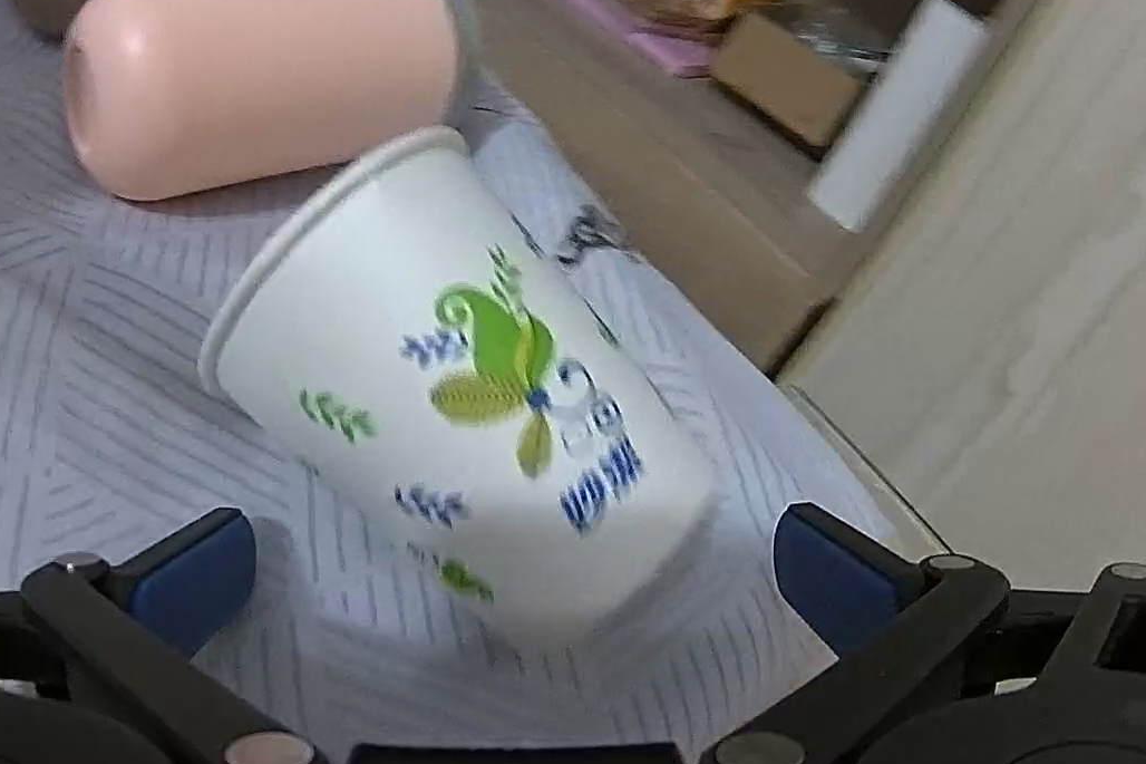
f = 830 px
1. What length does the white cup at (x=400, y=334) have?
approx. 80 mm
